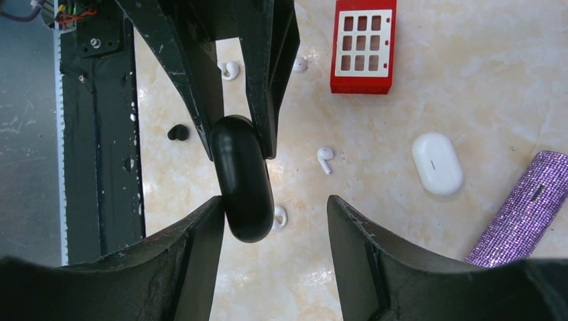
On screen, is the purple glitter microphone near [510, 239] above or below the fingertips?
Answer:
below
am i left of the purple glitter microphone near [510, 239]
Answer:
yes
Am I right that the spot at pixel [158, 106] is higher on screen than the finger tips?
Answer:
yes
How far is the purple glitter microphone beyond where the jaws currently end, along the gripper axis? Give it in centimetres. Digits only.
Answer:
3.4
